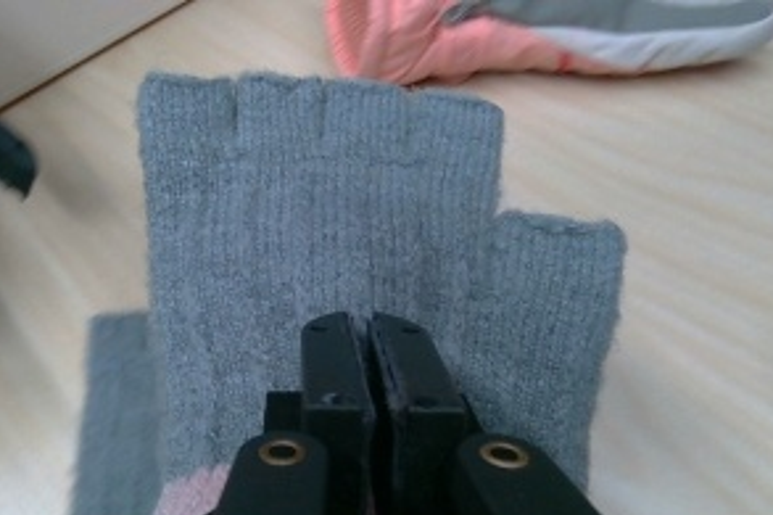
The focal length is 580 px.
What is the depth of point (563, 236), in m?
0.119
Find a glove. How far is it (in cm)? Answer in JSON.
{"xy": [402, 40], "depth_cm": 24.7}
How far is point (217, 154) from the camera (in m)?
0.136
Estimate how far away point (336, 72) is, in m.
0.291
